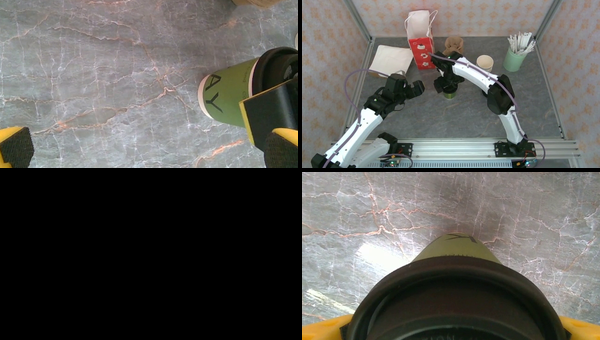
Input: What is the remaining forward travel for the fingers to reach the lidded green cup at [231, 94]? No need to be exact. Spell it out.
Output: five inches
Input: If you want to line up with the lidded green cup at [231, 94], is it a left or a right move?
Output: right
